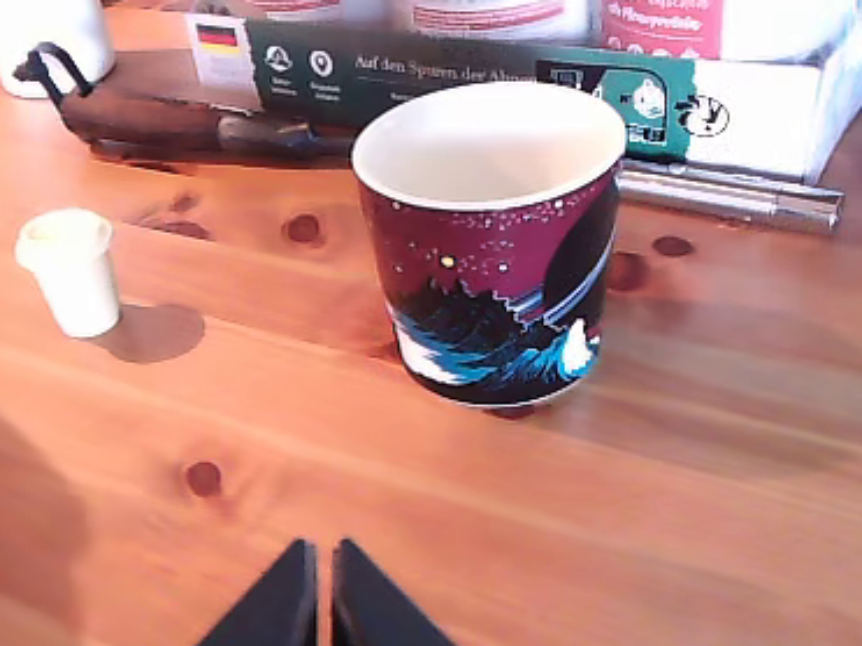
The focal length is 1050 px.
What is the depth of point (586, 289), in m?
0.33
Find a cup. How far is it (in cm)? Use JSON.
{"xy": [489, 177], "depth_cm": 36.5}
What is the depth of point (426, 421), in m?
0.35
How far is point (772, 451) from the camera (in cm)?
32.0
